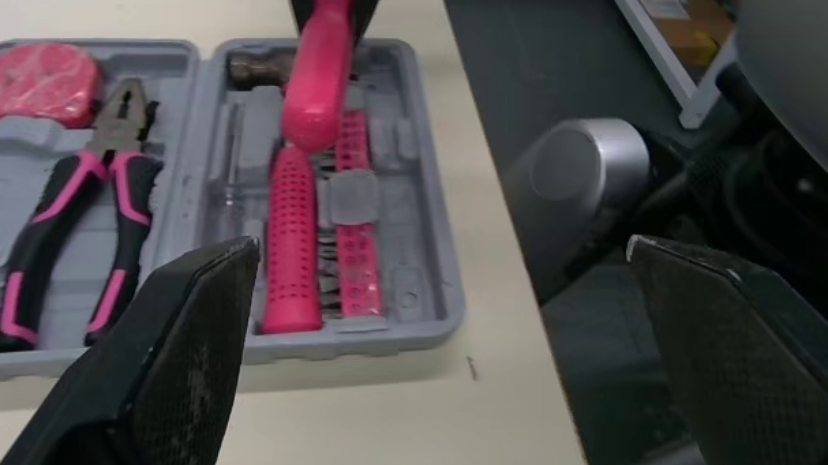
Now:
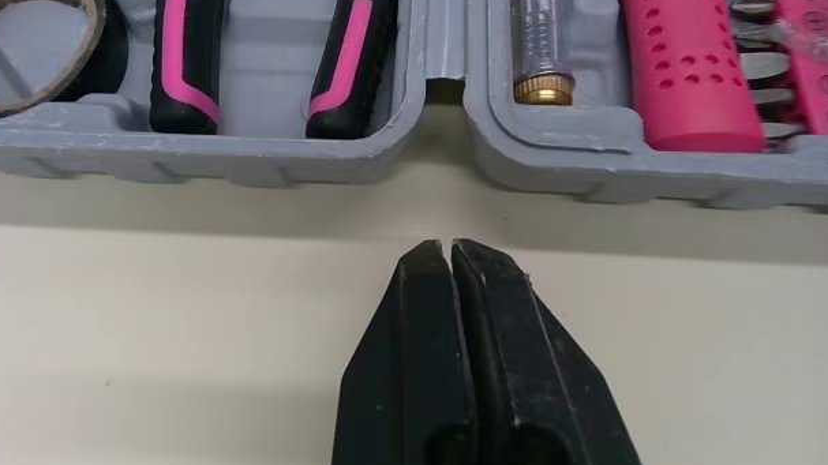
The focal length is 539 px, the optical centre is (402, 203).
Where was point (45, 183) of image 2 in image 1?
out of view
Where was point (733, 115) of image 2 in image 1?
[301, 313]
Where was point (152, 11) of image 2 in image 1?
[3, 283]
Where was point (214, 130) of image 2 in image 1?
[31, 347]
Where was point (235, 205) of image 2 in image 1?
[41, 388]
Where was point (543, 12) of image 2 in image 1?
hidden
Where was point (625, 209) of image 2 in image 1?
[261, 365]
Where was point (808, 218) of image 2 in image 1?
[358, 359]
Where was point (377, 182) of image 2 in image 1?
hidden
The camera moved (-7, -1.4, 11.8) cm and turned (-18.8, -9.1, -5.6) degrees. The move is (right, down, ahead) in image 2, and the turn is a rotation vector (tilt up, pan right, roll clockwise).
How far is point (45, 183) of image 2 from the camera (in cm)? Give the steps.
In image 1: out of view, so can't triangulate
Depth ≈ 11.5 cm
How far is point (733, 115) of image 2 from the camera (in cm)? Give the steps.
In image 1: (301, 313)
Lens distortion: small
With the camera's turn undone = (301, 313) rotated by (18.8, 9.1, 5.6) degrees = (388, 128)
Parallax in x = 388 - 733 = -345 px
Pixels from centre = 388 - 402 = -14 px
Depth = (focal length × move right - pixels from centre × move ahead) / parallax = (539 × (-7) - (-14) × 11.8) / (-345) = (-3773 - (-165.2)) / (-345) = -3607.8 / (-345) = 10.5 cm
